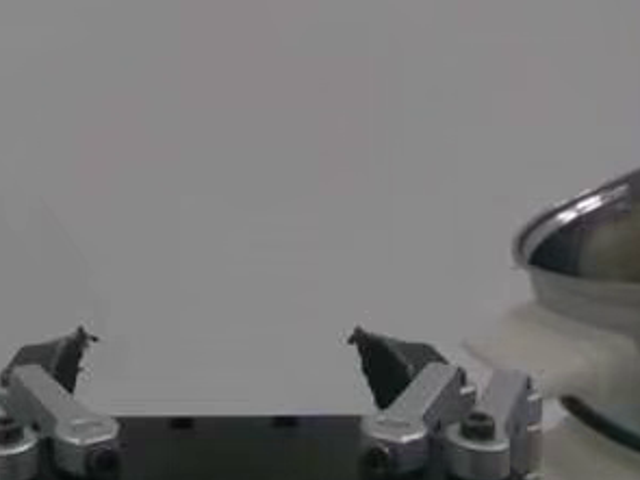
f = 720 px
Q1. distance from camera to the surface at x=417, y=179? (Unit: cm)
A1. 68.8 centimeters

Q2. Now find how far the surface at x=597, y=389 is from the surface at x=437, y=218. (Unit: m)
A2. 0.398 meters

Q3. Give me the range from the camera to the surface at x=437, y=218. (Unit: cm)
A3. 69.8 centimeters

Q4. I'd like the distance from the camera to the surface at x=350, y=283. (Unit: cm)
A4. 69.0 centimeters

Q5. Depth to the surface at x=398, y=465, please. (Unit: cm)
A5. 16.1 centimeters

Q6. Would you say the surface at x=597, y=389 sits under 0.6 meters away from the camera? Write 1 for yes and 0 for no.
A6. 1

